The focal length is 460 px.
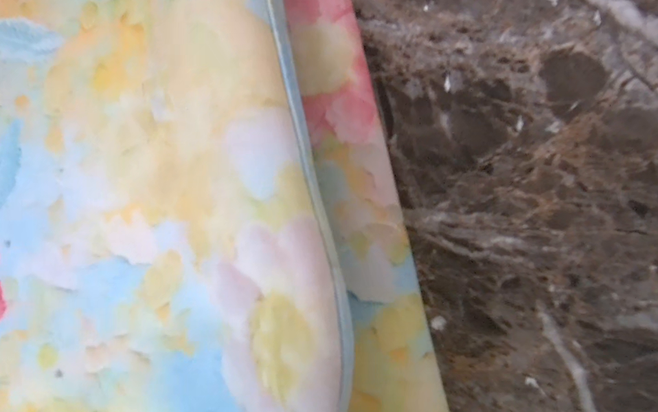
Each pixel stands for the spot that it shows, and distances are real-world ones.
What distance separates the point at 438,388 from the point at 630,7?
0.106m

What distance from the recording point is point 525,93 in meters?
0.128

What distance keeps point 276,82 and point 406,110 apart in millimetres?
46

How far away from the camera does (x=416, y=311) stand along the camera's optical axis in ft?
0.413

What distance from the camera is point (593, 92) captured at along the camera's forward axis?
12.5 centimetres

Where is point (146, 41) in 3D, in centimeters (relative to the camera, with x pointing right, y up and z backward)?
(-4.7, 3.9, -11.9)

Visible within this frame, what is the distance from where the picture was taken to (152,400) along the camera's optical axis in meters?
0.120

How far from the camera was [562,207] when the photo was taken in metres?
0.126

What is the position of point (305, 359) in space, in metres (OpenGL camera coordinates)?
(-0.005, -0.028, -0.089)

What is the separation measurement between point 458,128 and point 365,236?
39 mm

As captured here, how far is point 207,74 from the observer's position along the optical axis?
104mm

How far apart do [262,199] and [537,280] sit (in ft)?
0.261

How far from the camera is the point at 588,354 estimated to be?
0.124 m

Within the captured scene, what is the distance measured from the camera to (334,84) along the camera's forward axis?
0.416 ft

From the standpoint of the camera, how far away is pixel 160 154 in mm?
119

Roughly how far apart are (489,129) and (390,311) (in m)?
0.054

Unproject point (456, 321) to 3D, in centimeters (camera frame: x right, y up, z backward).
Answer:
(3.6, -3.1, -13.0)
